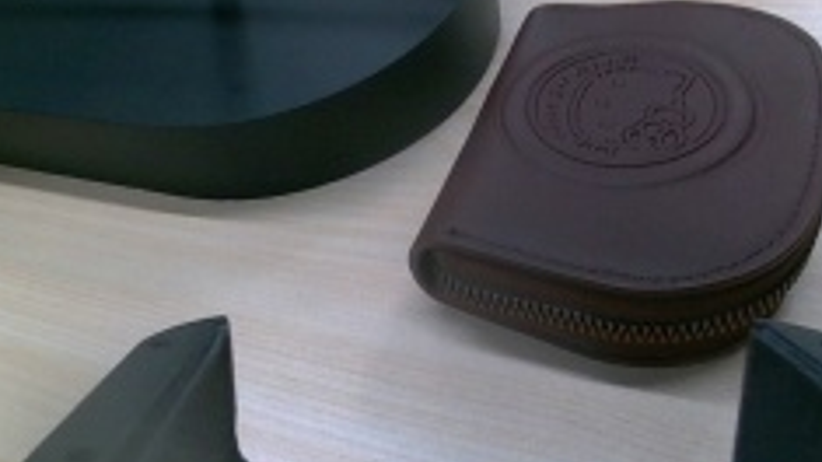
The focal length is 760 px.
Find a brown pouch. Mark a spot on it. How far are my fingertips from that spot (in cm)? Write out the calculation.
Where the fingertips would meet: pixel (478, 362), depth ≈ 11.2 cm
Brown pouch: pixel (638, 176), depth ≈ 17.2 cm
Forward = object depth - fingertip depth = 17.2 - 11.2 = 6.0 cm
Right of the fingertips ≈ 4.1 cm
Down from the fingertips ≈ -3.9 cm
Distance = √(forward² + right² + down²) = √(6.0² + 4.1² + (-3.9)²) = 8.2 cm
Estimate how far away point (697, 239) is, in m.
0.159
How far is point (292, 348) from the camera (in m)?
0.196
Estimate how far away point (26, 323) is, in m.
0.219
